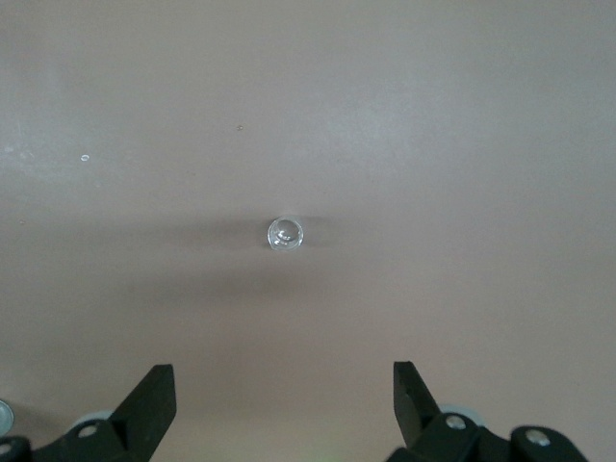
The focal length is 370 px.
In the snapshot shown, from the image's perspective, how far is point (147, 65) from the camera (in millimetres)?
558

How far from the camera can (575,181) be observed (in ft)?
1.910

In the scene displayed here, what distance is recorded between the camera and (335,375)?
25.31 inches

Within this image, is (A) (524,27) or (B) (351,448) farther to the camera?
(B) (351,448)

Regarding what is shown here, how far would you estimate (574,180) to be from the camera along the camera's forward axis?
0.582 metres

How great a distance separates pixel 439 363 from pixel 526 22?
55.1 cm

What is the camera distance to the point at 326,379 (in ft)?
2.113

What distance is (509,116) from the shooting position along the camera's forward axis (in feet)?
1.859

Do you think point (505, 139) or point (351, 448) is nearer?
point (505, 139)

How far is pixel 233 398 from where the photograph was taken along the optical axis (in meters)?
0.652

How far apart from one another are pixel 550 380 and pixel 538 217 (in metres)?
0.291

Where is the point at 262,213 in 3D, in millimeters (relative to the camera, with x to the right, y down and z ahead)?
(-76, -31, 595)

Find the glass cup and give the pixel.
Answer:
(286, 234)

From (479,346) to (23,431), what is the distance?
2.694ft

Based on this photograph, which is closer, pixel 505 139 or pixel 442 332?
pixel 505 139

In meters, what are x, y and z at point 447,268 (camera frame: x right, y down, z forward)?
(0.224, 0.058, 0.608)

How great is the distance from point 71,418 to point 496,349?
2.482ft

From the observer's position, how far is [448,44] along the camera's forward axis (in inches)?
21.64
